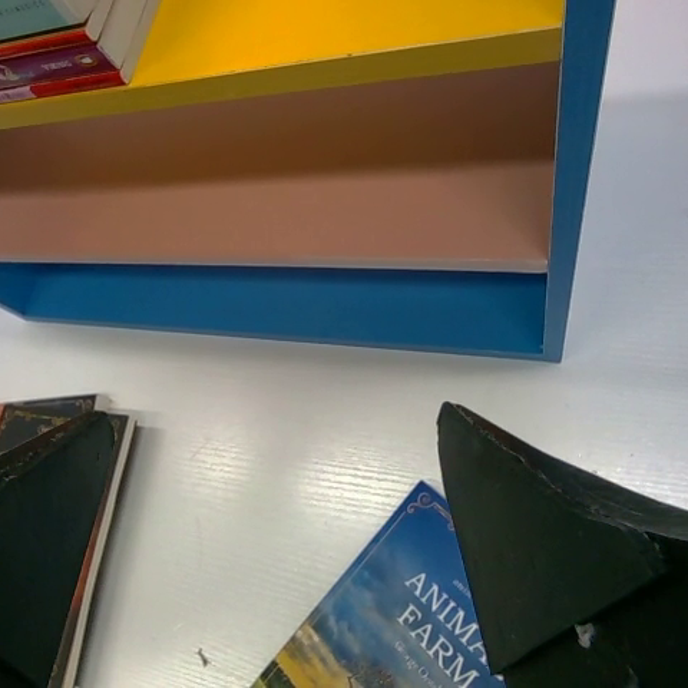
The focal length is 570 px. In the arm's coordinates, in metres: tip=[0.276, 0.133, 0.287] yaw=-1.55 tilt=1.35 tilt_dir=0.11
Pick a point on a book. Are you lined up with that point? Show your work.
Book: at (396, 624)
Spot straight below the gripper: (434, 537)
Error right in the picture ≈ -0.029 m
Error up in the picture ≈ -0.049 m
Picture right, in the arm's axes = (cos(yaw), sin(yaw)) = (cos(-1.55), sin(-1.55)) = (0.021, -1.000)
Picture up, in the arm's axes = (-sin(yaw), cos(yaw)) = (1.000, 0.021)
Move = error right * picture right + error up * picture up = -0.029 * (0.021, -1.000) + (-0.049) * (1.000, 0.021) = (-0.050, 0.028) m
Goal = tip + move = (0.276, 0.133) + (-0.050, 0.028) = (0.226, 0.161) m
Length of the move = sqrt((-0.050)^2 + 0.028^2) = 0.057 m
Lined up (within 0.02 m)? 0.057 >= 0.02, so no
